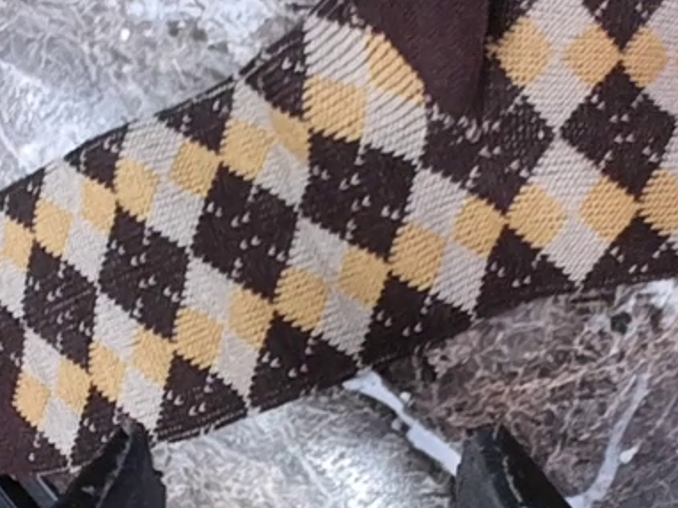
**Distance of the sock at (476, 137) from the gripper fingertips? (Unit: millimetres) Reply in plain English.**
Right now, the sock is 81 mm from the gripper tips.

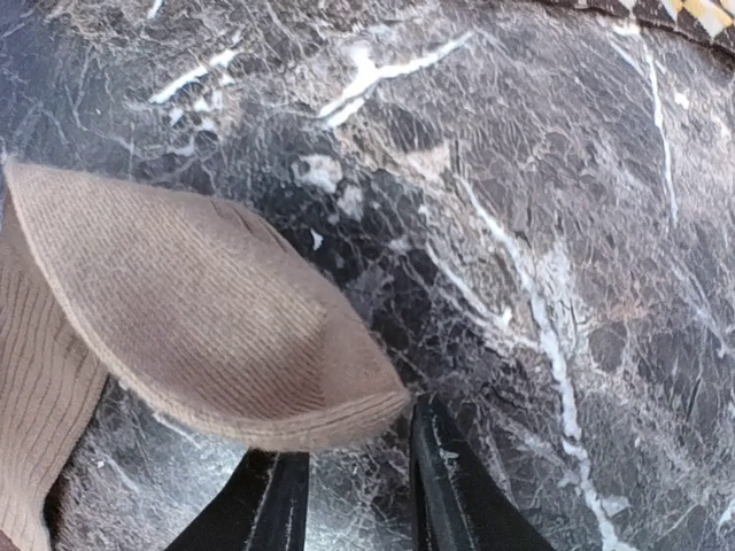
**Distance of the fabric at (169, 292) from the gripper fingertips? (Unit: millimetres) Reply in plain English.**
Right now, the fabric at (169, 292) is 49 mm from the gripper tips.

